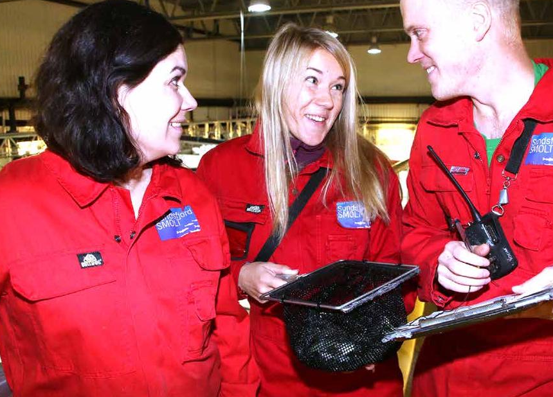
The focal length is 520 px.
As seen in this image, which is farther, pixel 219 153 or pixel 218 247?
pixel 219 153

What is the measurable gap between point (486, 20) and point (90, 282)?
130cm

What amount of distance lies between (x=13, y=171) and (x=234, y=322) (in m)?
0.73

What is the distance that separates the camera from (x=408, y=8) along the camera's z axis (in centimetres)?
165

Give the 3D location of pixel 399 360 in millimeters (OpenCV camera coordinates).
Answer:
(756, 997, 3245)

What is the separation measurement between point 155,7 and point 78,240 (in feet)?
55.4

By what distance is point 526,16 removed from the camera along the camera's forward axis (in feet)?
54.0

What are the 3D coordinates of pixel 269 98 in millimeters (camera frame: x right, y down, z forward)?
(-27, -397, 2073)

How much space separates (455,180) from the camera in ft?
4.82

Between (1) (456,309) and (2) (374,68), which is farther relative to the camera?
(2) (374,68)

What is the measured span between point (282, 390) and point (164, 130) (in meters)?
1.08

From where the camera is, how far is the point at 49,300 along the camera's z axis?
1.20m

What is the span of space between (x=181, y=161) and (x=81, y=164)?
39 cm

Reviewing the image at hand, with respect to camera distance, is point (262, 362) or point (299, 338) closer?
point (299, 338)

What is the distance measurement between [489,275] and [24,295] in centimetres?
115

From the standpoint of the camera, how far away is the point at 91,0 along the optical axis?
570 inches

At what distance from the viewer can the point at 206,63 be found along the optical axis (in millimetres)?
19135

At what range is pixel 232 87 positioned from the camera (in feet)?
68.9

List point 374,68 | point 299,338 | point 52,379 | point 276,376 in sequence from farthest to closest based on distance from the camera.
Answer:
point 374,68 > point 276,376 > point 299,338 > point 52,379

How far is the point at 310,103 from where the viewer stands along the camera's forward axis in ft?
6.48

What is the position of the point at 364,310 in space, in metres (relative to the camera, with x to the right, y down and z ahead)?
(0.24, 0.31, 1.46)

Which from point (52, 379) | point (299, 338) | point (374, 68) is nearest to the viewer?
point (52, 379)

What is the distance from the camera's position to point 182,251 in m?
1.40
